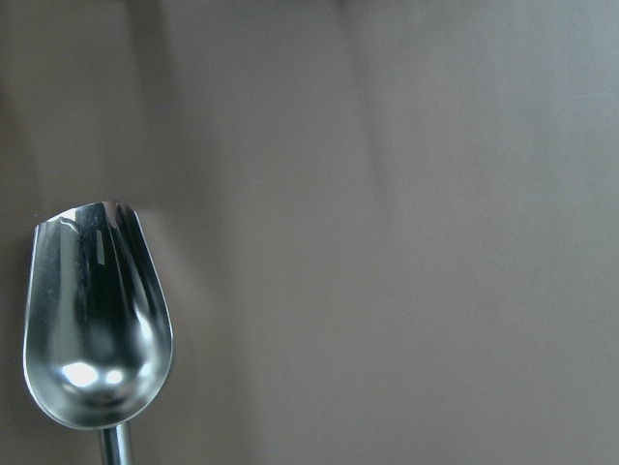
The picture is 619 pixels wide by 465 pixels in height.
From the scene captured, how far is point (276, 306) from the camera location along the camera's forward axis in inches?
12.87

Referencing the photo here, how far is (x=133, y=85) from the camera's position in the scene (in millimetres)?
319

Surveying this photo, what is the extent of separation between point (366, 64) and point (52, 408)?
1.030 ft

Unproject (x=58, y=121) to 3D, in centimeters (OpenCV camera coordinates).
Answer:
(-18.0, -7.8, 31.8)

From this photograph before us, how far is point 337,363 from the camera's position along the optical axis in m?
0.33

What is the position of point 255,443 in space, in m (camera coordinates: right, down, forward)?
(-0.041, 0.157, 0.330)

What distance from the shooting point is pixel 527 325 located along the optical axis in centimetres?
33.2

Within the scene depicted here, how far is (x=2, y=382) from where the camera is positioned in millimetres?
324

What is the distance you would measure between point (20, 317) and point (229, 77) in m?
0.23

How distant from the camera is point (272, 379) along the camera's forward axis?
1.079 ft

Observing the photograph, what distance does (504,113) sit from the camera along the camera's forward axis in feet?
1.07

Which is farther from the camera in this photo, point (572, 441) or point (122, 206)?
point (572, 441)

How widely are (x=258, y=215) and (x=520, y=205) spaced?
0.19 metres

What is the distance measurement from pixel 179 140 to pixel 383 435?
0.26m

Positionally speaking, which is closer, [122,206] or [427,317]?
[122,206]

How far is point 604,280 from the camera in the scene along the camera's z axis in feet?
1.09

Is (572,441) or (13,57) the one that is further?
(572,441)

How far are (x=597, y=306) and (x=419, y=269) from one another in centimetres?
13.7

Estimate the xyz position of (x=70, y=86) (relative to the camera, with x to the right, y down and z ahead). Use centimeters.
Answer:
(-17.1, -10.3, 31.8)

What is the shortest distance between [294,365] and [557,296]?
7.94 inches

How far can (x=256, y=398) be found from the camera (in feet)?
1.08
